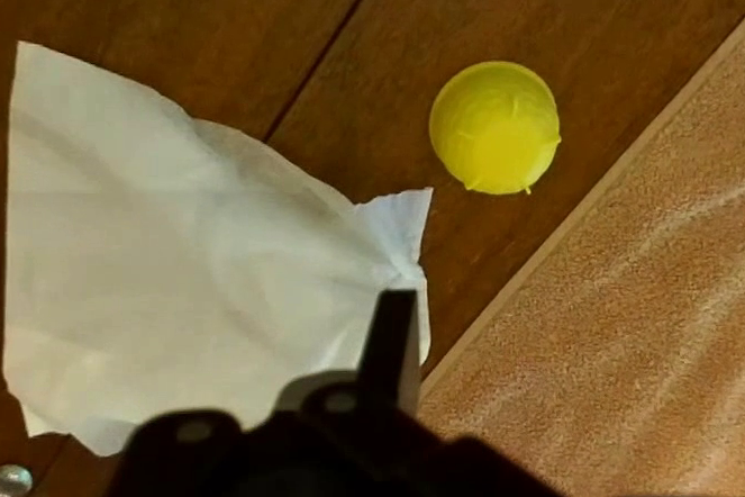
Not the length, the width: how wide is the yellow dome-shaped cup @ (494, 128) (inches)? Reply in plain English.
Close to 2.3 inches.
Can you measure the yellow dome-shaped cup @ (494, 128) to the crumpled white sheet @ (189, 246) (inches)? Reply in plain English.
The distance is about 5.7 inches.
